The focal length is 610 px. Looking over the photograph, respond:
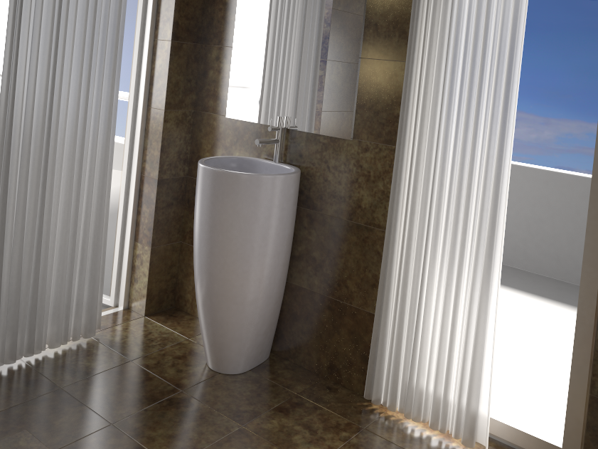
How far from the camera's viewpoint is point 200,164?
8.78 ft

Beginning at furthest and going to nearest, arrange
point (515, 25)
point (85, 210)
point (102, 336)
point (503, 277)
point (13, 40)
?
point (503, 277) → point (102, 336) → point (85, 210) → point (13, 40) → point (515, 25)

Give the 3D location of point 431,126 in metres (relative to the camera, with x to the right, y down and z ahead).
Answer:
(0.52, -0.38, 2.39)

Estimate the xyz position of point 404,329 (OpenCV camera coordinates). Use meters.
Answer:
(0.42, 0.40, 2.62)

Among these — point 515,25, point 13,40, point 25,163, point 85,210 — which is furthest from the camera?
point 85,210

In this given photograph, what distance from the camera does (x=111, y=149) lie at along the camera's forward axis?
2.90 metres

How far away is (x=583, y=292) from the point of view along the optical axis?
7.56ft

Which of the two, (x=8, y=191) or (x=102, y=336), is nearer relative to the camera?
(x=8, y=191)

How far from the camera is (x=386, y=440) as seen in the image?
2.55 metres

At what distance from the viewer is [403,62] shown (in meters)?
2.47

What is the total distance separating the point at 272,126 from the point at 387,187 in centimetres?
68

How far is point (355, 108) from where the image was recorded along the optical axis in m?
2.65

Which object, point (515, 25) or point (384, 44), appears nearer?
point (515, 25)

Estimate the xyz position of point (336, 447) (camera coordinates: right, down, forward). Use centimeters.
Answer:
(14, 78, 248)

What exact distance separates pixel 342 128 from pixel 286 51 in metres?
0.48

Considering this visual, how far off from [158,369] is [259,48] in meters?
1.51

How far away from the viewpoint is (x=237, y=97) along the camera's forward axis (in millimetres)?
3056

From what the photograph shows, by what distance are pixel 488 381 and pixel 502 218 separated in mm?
609

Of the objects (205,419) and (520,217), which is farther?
(520,217)

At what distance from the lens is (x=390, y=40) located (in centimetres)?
249

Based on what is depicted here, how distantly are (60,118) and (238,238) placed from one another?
93cm

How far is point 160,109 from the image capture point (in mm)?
3134

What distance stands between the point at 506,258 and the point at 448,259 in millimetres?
2770
